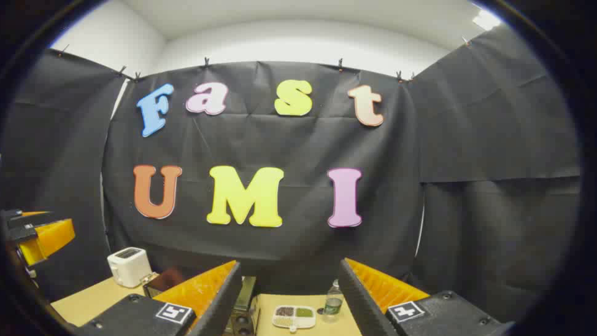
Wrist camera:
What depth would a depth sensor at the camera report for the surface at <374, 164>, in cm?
87.9
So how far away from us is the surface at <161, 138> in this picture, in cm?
83.2
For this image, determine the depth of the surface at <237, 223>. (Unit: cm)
79.9
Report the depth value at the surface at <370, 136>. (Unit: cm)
92.7
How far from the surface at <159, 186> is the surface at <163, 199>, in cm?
8.0
